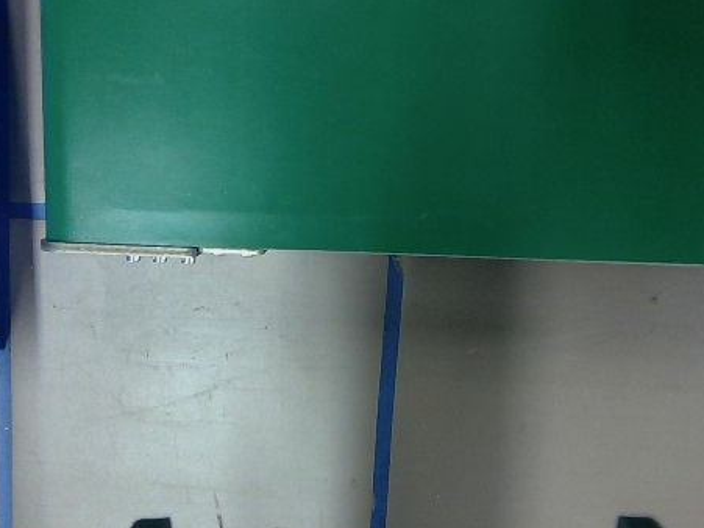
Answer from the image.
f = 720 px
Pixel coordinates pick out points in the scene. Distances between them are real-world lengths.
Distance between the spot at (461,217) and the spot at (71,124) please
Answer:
20.1 centimeters
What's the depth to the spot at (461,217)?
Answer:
37.2 centimeters
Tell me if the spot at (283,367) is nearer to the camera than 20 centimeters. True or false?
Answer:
false
